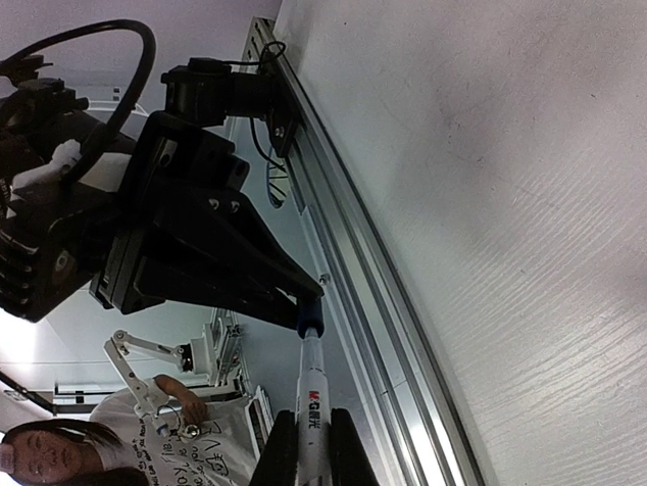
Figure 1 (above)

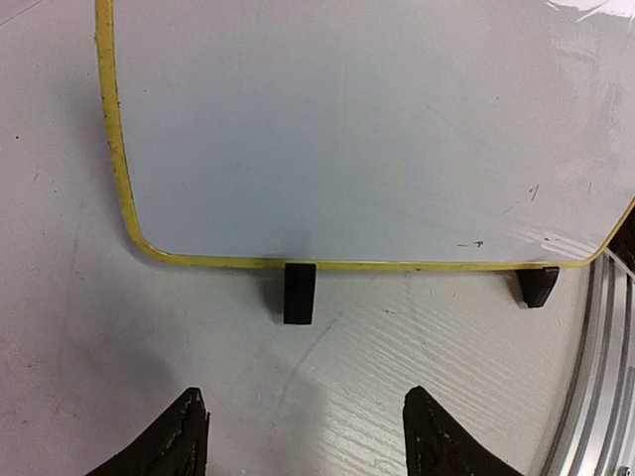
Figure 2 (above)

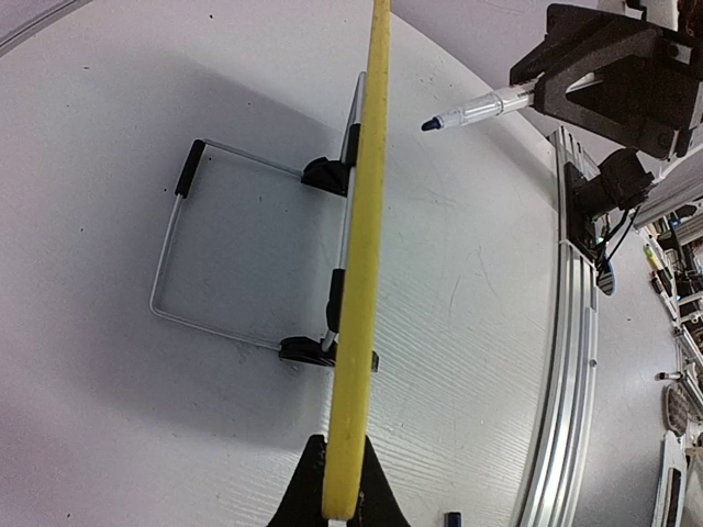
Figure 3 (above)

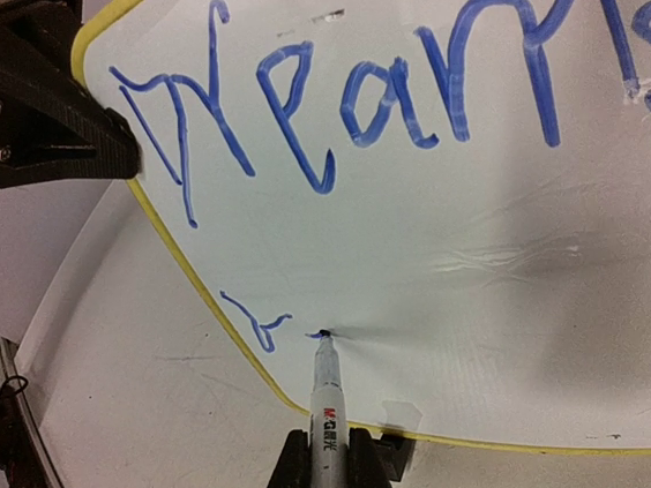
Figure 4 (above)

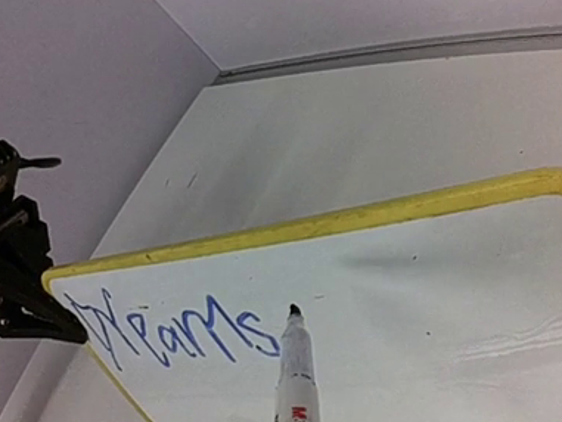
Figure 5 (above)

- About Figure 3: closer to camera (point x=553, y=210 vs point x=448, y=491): point x=448, y=491
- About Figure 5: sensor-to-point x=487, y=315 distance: 148 millimeters
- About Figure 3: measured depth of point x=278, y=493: 222 millimeters
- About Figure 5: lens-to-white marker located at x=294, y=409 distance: 102 millimeters
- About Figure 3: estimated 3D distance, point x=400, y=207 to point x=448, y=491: 274 millimeters
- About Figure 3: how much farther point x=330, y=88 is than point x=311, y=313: 113 millimeters
